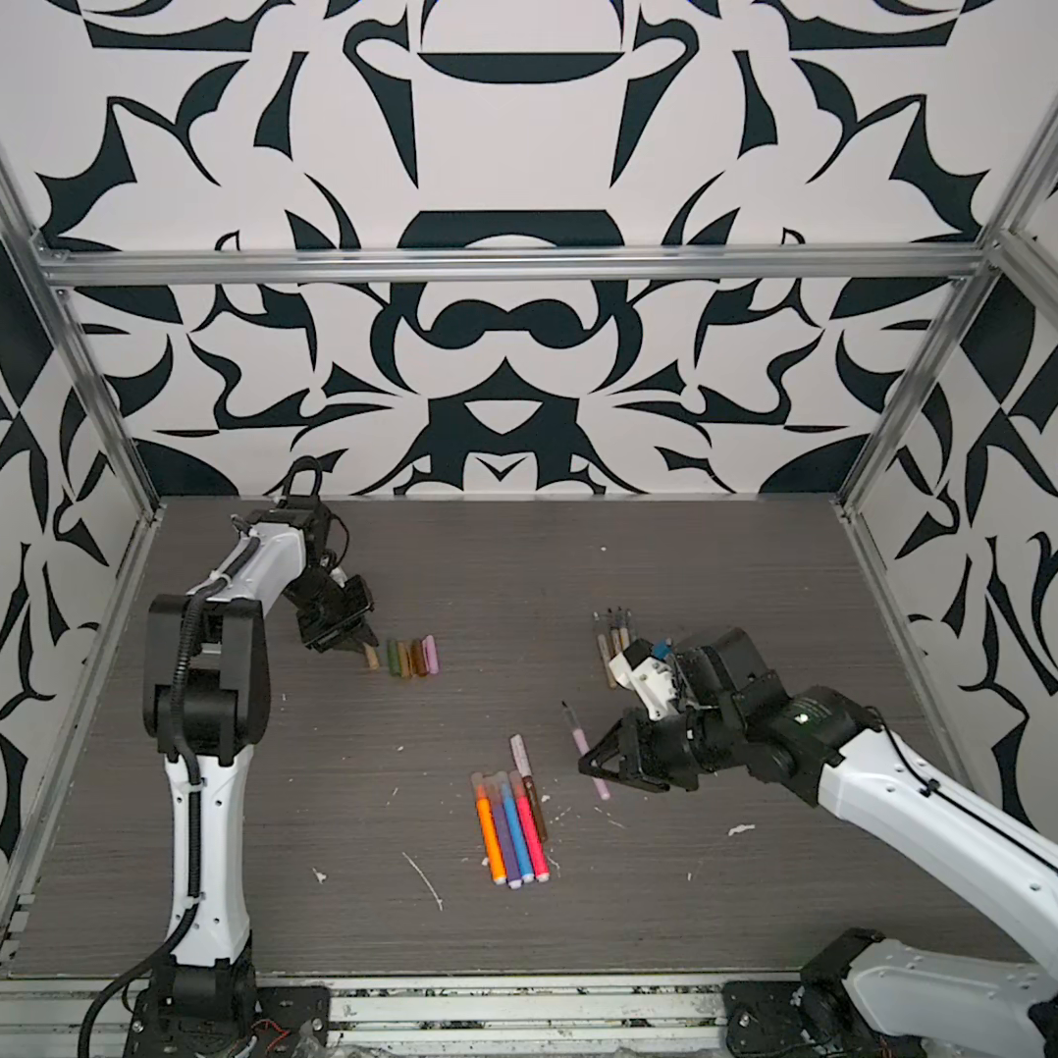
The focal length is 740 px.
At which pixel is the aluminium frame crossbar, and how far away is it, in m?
(375, 264), 0.972 m
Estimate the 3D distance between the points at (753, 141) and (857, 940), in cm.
85.4
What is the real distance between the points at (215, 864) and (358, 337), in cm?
72.1
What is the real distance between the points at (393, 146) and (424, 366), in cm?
30.1
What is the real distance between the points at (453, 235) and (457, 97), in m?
0.157
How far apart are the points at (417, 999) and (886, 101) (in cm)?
110.1
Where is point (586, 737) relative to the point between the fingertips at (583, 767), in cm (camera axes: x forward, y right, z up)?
1.4, 0.5, 2.8
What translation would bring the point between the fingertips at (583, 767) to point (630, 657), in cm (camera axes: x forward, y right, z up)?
-1.2, 4.6, 11.6
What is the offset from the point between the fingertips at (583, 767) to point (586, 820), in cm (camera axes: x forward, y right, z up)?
12.3, 2.2, -9.7
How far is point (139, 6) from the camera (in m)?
0.753
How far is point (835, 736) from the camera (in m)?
0.556
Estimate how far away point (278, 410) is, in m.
1.148
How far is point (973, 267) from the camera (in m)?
0.948
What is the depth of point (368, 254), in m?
0.960
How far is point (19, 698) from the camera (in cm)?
93.9
